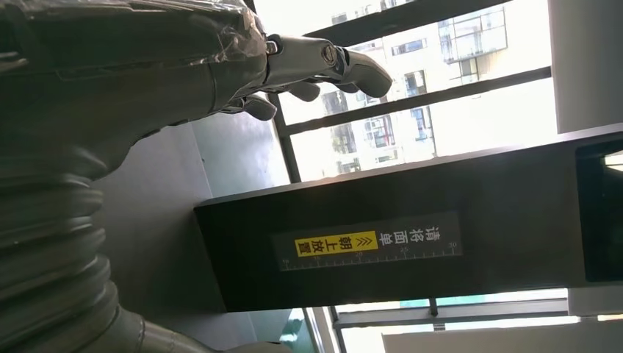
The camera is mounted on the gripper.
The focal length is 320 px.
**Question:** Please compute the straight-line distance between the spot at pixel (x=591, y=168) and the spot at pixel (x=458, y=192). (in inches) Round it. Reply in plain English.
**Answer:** Straight-line distance, the spot at pixel (x=591, y=168) to the spot at pixel (x=458, y=192): 4 in.

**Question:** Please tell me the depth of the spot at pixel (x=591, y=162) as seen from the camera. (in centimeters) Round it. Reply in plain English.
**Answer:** Measured from the camera, the spot at pixel (x=591, y=162) is 26 cm away.

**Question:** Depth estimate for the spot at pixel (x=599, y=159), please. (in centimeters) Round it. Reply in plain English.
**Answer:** The depth of the spot at pixel (x=599, y=159) is 25 cm.

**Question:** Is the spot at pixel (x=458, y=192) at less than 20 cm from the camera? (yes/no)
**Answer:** no

